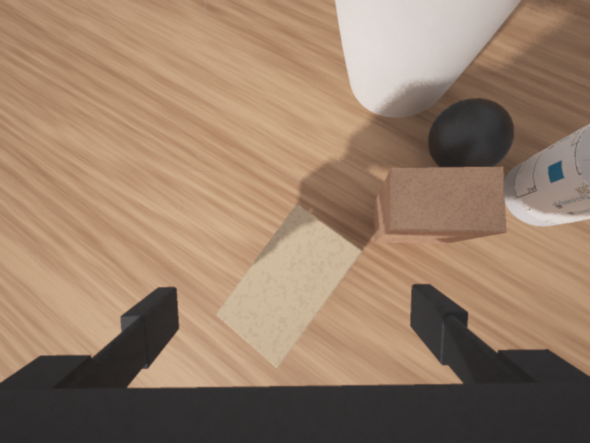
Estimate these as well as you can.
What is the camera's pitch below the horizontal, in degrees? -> 78°.
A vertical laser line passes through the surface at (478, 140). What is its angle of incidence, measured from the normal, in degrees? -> 26°.
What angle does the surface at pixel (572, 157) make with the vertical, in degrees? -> 0°.
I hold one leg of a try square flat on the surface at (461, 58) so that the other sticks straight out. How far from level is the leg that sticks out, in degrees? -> 5°.
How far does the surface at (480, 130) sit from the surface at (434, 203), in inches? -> 2.8 in.
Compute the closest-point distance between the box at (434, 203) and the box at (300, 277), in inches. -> 0.5 in.
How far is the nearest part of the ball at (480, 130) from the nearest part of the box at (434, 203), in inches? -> 0.6 in.
